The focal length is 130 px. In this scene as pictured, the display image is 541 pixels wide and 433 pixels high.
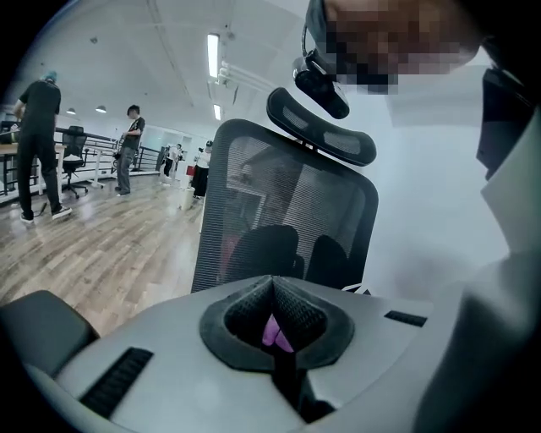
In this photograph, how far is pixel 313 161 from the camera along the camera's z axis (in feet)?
1.058

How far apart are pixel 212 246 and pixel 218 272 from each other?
0.051 metres

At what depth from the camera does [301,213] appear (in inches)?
11.45

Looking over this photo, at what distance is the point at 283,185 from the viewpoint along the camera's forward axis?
0.937 feet

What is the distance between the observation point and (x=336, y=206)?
32.6 cm

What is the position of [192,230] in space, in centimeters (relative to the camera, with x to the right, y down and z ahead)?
(-104.6, 21.5, 157.0)

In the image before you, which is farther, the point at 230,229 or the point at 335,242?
the point at 335,242

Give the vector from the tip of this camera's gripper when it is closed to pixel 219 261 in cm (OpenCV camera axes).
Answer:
(-10.2, 3.5, 11.2)

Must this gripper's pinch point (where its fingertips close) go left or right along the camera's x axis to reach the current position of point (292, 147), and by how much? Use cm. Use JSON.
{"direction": "right", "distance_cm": 5.1}

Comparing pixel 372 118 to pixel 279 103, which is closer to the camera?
pixel 279 103

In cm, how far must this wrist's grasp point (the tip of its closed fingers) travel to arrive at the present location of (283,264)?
16.4

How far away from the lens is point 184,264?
3.169ft

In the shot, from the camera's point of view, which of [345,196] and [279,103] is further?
[345,196]

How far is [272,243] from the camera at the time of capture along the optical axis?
26.1 cm

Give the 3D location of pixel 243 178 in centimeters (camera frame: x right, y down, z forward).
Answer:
(-5.5, -7.7, 25.6)

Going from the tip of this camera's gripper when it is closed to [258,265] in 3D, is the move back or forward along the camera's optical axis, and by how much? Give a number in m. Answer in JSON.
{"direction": "forward", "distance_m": 0.136}

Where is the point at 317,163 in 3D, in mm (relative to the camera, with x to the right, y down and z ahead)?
(133, -141, 326)

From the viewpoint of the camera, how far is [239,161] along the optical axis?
0.257 metres

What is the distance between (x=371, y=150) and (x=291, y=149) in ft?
0.917

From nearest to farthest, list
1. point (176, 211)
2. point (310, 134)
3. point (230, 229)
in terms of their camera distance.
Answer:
point (230, 229), point (310, 134), point (176, 211)

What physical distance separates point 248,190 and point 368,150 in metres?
0.397

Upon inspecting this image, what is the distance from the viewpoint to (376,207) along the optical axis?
1.160 feet

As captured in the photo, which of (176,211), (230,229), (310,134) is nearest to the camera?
(230,229)

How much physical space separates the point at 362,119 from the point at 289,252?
63.1 cm

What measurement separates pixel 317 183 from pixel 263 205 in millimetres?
162

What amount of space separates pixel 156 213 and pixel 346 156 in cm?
234.7

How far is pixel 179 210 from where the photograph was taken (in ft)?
6.686
